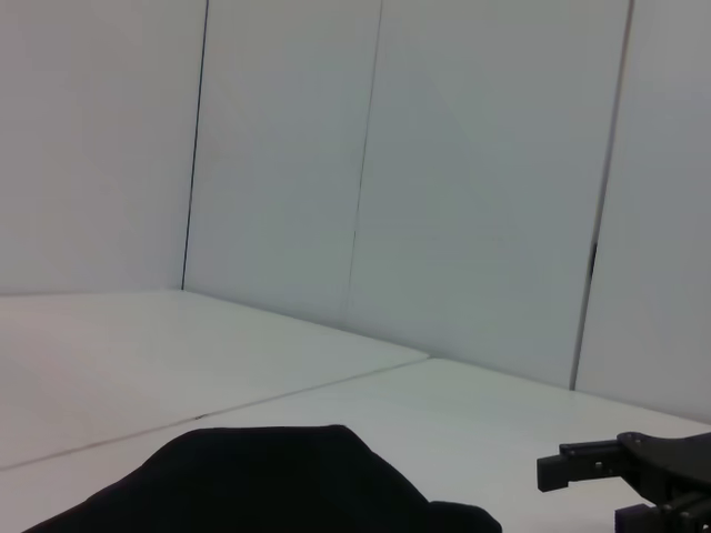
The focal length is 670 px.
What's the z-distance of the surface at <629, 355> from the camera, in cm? 82.4cm
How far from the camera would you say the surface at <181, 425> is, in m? 0.585m
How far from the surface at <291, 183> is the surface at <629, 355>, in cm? 56.6cm
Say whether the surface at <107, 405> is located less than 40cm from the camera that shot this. No
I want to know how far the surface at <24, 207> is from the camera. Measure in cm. 101.4cm
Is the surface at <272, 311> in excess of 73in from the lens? No
